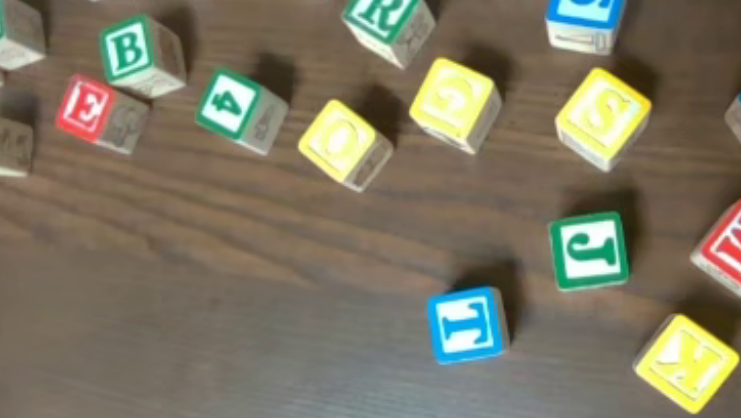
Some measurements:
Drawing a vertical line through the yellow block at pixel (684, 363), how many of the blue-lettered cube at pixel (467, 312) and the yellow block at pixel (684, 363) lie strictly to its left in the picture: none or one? one
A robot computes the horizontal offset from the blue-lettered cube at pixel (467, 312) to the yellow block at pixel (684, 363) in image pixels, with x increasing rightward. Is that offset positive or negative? positive
